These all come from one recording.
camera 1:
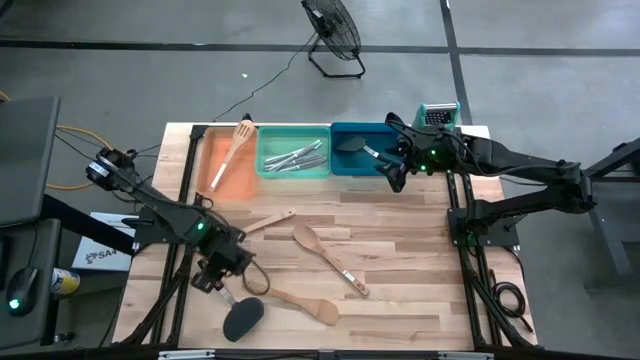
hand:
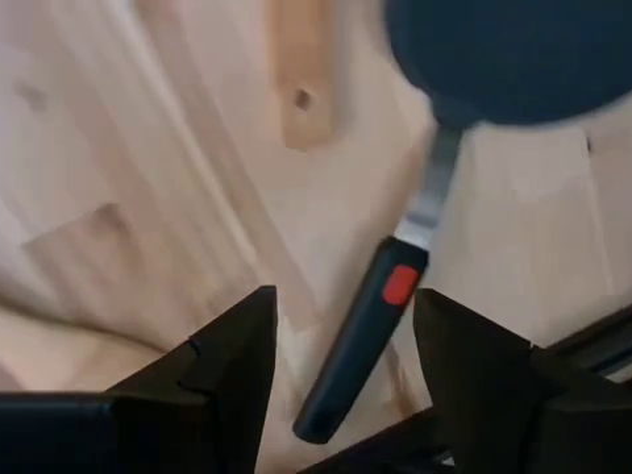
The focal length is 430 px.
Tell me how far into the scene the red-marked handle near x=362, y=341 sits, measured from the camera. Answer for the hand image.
~202 millimetres.
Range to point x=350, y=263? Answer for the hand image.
~211 millimetres.
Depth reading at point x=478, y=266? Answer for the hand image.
~225 millimetres.
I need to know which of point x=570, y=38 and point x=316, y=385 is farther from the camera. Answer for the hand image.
Point x=316, y=385.
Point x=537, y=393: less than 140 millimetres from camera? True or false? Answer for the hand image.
True.
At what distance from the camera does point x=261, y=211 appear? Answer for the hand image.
~195 millimetres.
